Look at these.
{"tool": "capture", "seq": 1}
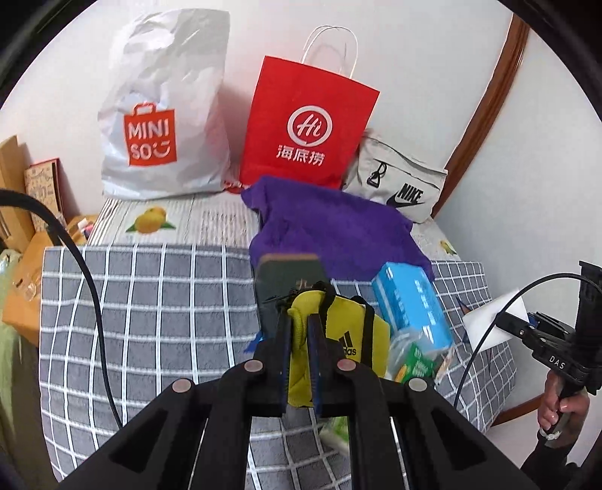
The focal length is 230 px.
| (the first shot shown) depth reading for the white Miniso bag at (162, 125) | 9 inches |
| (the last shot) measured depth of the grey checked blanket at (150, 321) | 9 inches |
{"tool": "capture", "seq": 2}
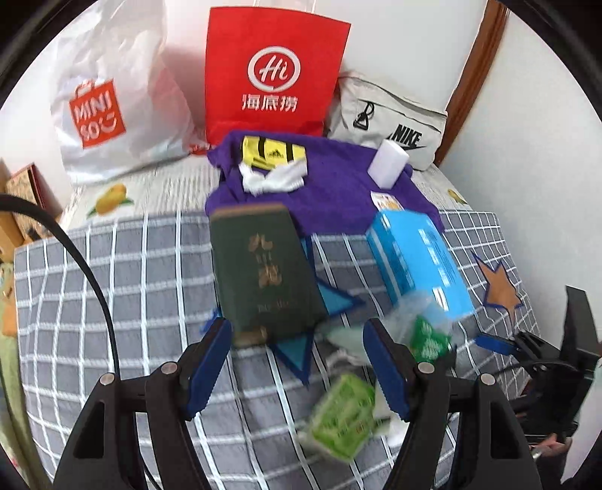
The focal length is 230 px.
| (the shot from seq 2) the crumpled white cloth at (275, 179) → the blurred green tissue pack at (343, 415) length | 11 inches |
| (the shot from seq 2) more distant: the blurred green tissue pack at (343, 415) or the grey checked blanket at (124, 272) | the grey checked blanket |
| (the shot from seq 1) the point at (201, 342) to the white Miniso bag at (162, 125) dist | 12 inches |
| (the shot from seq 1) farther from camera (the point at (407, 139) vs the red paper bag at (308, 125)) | the point at (407, 139) |
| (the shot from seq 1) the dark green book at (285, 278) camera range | 10 inches |
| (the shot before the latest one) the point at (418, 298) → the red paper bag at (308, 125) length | 14 inches |
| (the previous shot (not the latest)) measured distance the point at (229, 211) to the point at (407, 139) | 23 inches |
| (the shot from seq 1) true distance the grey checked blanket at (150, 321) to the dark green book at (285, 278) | 7 inches |
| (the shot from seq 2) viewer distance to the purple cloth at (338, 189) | 14 inches |
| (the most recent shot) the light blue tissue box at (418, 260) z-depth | 9 inches |
